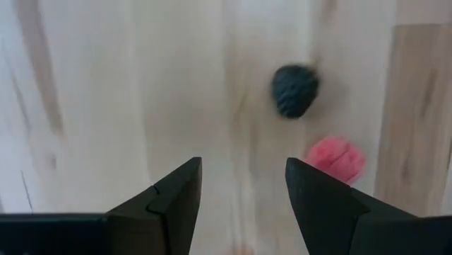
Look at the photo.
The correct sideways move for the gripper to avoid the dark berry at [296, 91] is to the left.
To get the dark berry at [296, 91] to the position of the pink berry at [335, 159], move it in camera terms 0.02 meters to the right, 0.03 meters down and 0.01 meters forward.
